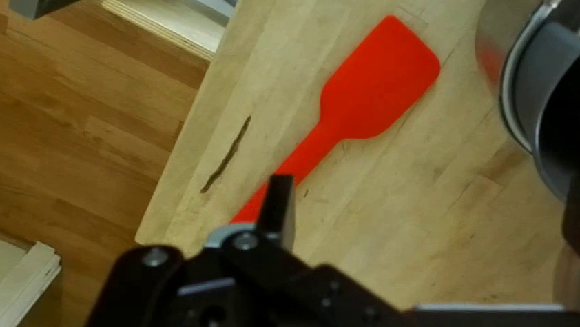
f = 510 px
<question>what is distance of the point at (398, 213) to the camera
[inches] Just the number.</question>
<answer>15.4</answer>
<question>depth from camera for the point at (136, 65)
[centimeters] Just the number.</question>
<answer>136.8</answer>
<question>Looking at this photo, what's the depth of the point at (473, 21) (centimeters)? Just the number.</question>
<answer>30.6</answer>
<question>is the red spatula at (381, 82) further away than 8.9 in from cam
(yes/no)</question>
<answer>Yes</answer>
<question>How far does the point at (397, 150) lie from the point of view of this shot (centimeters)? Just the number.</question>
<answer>36.3</answer>
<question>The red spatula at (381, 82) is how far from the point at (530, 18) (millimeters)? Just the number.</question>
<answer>145</answer>
